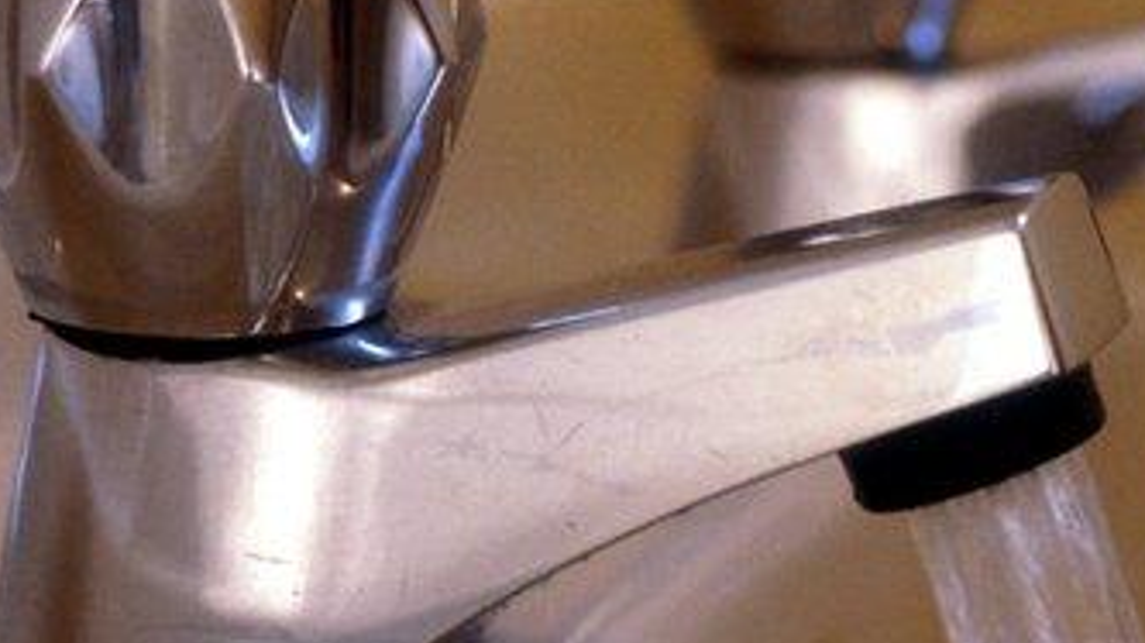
The physical length of the black rubber ring on spout seen at 974,445 comes to roughly 2.5 cm.
The camera sees the chrome tap seen at 283,345 at a depth of 41.6 cm.
The chrome tap seen at 283,345 lies at a distance from the tap handle seen at 204,84 of about 3.0 cm.
